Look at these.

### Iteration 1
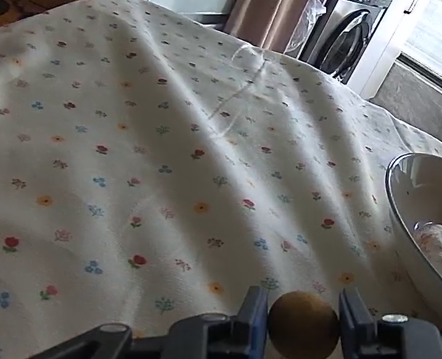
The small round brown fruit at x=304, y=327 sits 126 millimetres from the camera.
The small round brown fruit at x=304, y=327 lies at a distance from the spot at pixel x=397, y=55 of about 2740 millimetres.
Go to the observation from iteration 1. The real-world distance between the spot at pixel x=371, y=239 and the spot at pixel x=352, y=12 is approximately 1630 millimetres.

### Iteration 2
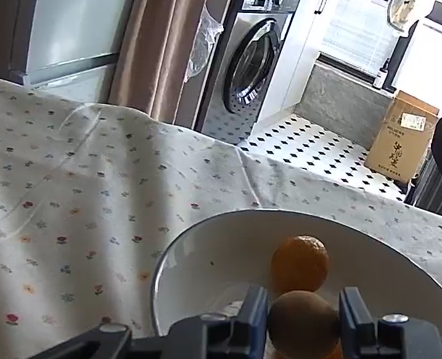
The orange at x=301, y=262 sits 282 millimetres from the camera.
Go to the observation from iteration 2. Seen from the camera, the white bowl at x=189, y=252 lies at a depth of 267 millimetres.
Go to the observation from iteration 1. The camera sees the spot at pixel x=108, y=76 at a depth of 311 millimetres.
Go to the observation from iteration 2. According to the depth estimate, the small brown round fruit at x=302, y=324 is 128 millimetres from the camera.
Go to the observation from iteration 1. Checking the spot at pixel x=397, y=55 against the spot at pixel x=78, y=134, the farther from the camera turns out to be the spot at pixel x=397, y=55.
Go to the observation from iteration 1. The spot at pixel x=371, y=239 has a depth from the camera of 262 millimetres.
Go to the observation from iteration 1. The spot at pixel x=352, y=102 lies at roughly 462 millimetres from the camera.
